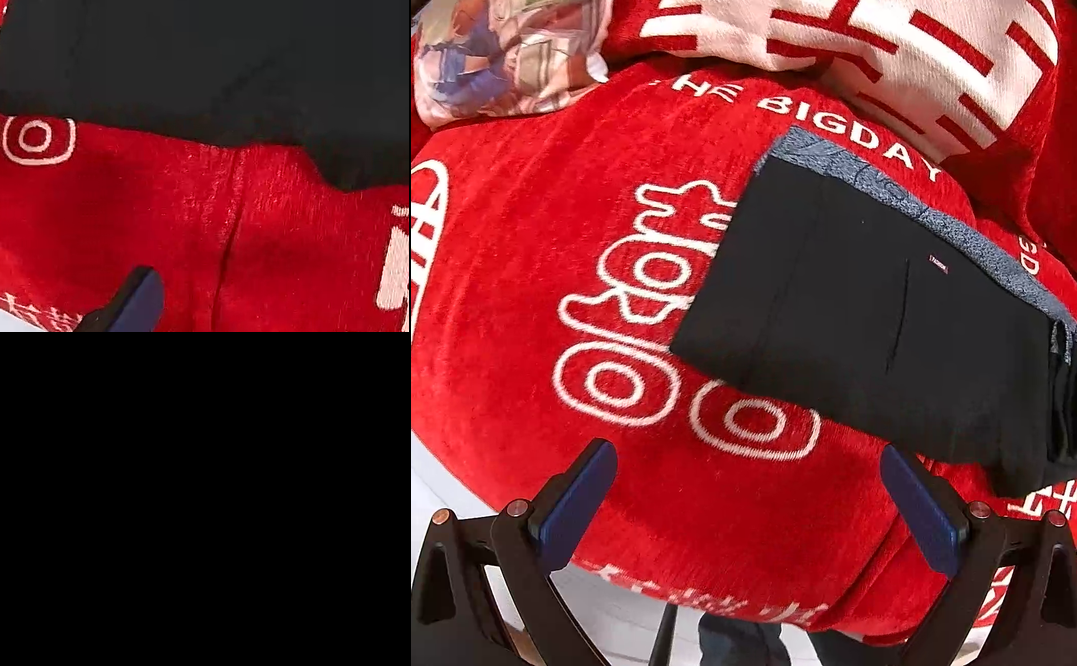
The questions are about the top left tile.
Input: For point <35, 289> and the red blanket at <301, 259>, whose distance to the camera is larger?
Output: Point <35, 289> is the farther one.
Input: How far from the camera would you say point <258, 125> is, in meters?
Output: About 0.232 m.
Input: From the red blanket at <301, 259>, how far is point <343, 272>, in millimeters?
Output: Looks like 29 mm.
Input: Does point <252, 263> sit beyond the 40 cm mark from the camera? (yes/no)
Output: No.
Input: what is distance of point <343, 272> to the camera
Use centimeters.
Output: I'd say 22.8 cm.
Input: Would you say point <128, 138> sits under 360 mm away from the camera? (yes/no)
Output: Yes.
